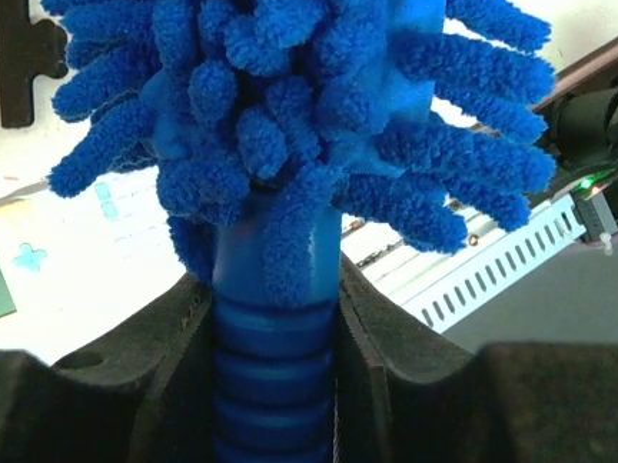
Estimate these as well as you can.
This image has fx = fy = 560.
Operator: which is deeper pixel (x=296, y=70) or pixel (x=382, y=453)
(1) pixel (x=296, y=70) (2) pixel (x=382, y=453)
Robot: 1
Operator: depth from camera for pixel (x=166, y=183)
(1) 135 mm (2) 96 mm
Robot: 2
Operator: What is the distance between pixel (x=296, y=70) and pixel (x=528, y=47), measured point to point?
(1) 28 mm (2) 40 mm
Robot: 2
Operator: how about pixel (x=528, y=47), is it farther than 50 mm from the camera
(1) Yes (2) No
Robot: 1
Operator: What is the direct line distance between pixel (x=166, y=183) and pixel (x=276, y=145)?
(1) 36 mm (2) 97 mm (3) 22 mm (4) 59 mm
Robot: 3
